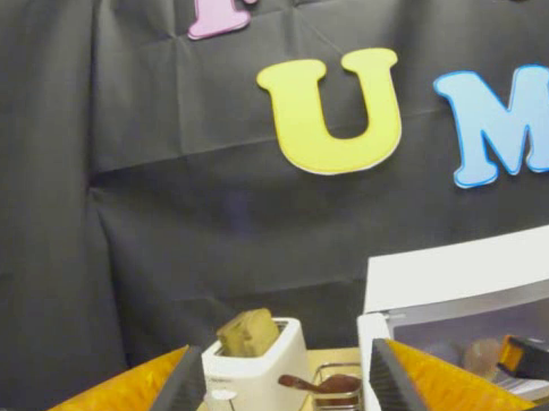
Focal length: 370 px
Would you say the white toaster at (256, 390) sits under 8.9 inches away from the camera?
No

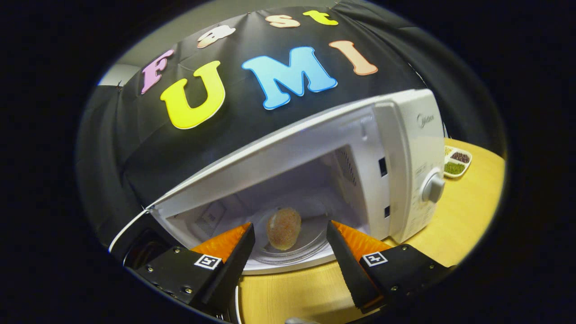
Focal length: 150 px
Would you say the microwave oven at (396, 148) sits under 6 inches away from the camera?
Yes

